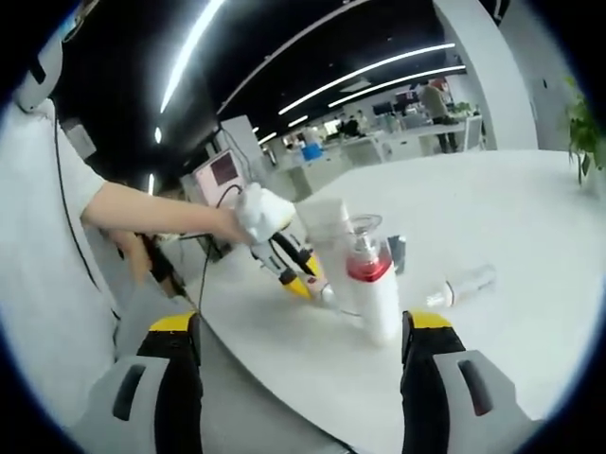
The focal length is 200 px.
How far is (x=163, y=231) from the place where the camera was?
28.1cm

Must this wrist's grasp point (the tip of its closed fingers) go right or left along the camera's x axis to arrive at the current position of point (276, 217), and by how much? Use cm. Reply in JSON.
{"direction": "left", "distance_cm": 4.3}

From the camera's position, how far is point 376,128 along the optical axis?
17.151 feet

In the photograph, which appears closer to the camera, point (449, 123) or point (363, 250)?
point (363, 250)

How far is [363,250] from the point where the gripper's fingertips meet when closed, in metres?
0.069

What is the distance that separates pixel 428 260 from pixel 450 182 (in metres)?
0.416

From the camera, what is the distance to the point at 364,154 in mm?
2043

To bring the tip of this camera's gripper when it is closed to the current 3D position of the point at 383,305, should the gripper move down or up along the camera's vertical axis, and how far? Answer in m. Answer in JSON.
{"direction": "down", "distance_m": 0.022}

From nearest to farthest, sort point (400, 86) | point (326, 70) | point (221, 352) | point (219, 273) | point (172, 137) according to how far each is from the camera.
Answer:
point (221, 352)
point (219, 273)
point (172, 137)
point (326, 70)
point (400, 86)

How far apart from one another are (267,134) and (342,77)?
278.5 centimetres

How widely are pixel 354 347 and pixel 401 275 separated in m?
0.150

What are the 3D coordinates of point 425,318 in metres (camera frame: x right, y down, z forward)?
(0.064, 0.046, 0.079)

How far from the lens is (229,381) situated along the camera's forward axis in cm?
22.8

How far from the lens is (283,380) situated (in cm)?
21.2

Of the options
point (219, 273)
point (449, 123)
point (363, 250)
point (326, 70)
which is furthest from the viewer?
point (326, 70)

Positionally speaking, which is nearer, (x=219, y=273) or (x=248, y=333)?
(x=248, y=333)

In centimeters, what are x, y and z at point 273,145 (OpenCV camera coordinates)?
(-81.5, -248.1, 564.5)

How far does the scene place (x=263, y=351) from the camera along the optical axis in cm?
27.3

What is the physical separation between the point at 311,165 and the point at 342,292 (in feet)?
10.159

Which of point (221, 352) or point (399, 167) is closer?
point (221, 352)

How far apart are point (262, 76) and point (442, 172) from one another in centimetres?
410.8

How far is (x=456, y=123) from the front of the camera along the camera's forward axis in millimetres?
1952

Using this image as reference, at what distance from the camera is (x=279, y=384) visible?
207 mm

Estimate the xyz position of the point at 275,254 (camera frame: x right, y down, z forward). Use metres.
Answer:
(-0.040, 0.044, 0.319)

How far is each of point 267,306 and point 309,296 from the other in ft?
0.325

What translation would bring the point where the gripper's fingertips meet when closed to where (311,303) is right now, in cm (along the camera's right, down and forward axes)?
(1.0, 8.0, 21.4)

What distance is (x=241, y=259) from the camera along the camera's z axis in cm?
64.7
